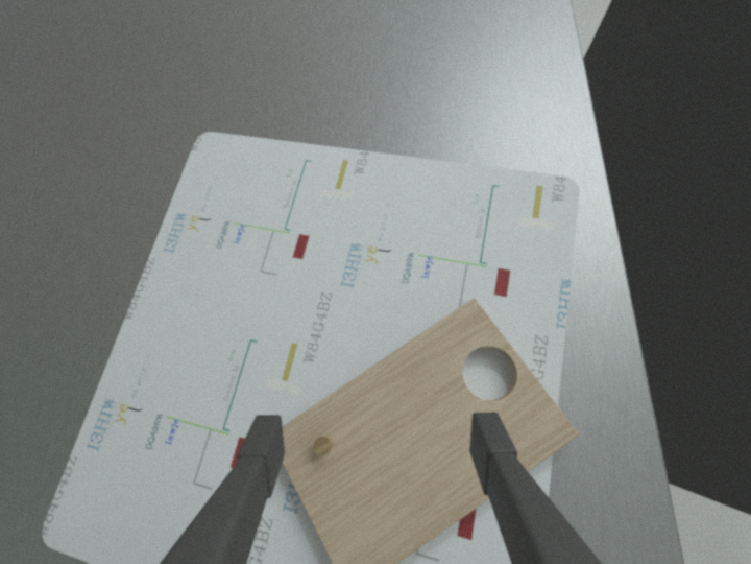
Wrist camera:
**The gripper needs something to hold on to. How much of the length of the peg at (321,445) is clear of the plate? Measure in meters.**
Approx. 0.009 metres

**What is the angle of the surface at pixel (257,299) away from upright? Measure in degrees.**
Approx. 90°

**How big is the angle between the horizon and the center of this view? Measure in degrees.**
Approx. 73°

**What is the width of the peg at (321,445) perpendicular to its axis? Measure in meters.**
Approx. 0.012 metres

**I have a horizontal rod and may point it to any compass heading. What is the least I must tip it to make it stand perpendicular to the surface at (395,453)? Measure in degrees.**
Approx. 90°

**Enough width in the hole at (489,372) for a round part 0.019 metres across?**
Yes

